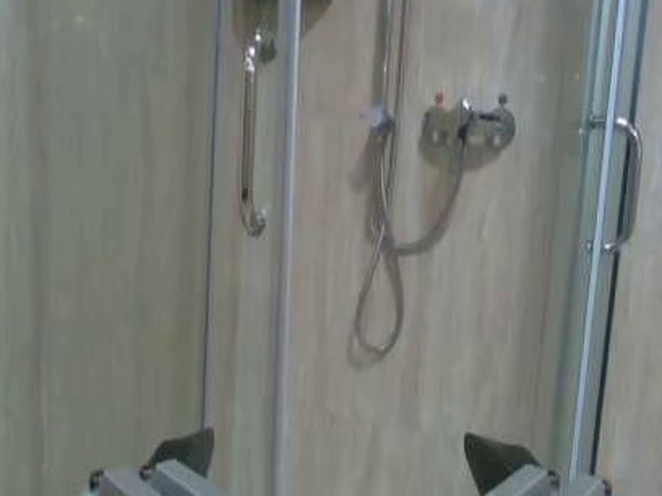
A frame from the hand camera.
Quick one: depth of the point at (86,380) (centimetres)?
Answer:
90.6 centimetres
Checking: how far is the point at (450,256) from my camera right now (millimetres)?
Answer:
1307 millimetres
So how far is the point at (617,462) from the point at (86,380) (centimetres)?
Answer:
113.7 centimetres
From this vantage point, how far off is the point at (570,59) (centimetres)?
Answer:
122.5 centimetres
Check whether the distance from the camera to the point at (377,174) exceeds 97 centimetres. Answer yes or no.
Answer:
yes
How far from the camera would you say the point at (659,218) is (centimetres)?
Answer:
118.5 centimetres
